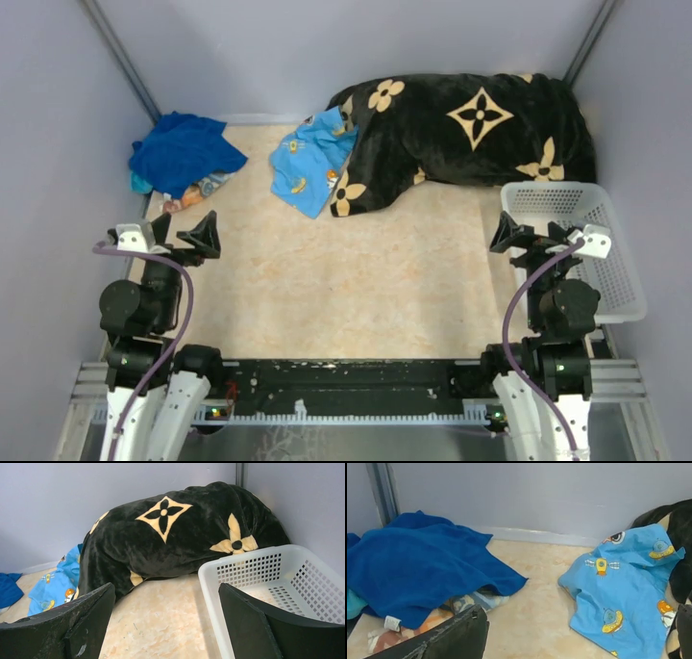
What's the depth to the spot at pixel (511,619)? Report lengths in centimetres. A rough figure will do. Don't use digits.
Fifty-seven centimetres
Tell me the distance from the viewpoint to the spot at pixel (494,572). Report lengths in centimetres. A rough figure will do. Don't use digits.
Sixty-six centimetres
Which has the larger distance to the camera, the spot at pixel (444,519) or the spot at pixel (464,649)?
The spot at pixel (444,519)
